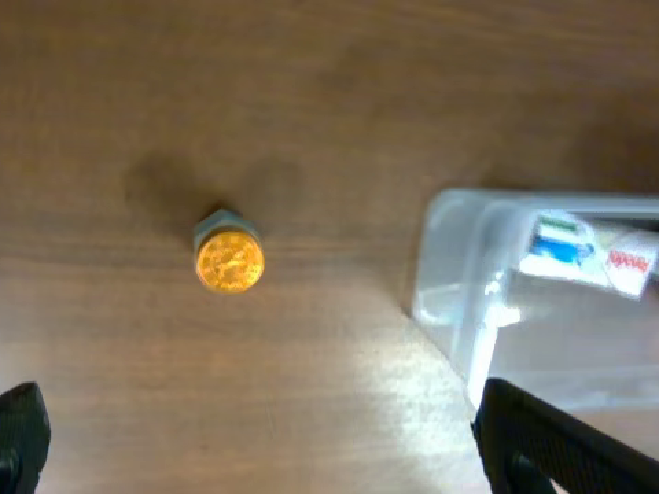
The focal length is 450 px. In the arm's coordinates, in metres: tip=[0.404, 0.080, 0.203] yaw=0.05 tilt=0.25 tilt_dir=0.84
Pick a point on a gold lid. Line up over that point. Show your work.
Gold lid: pixel (229, 262)
Going straight down, the gripper lands at: (212, 217)
Gap right in the picture ≈ 0.008 m
Gap up in the picture ≈ -0.022 m
Picture right, in the arm's axes = (cos(yaw), sin(yaw)) = (cos(0.05), sin(0.05)) = (0.999, 0.050)
Picture up, in the arm's axes = (-sin(yaw), cos(yaw)) = (-0.050, 0.999)
Move = gap right × picture right + gap up × picture up = 0.008 × (0.999, 0.050) + (-0.022) × (-0.050, 0.999) = (0.009, -0.022) m
Target = tip + move = (0.404, 0.080) + (0.009, -0.022) = (0.413, 0.058) m
Length of the move = √(0.009² + (-0.022)²) = 0.024 m
Lined up already (within 0.02 m)? 0.024 ≥ 0.02, so no
